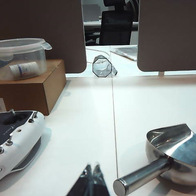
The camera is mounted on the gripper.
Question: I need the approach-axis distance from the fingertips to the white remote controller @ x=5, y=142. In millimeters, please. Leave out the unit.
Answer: 62

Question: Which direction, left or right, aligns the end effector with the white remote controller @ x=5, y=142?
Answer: left

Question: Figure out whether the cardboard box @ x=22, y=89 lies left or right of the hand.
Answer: left

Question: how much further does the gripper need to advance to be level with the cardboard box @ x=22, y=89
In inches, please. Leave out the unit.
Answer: 9.4

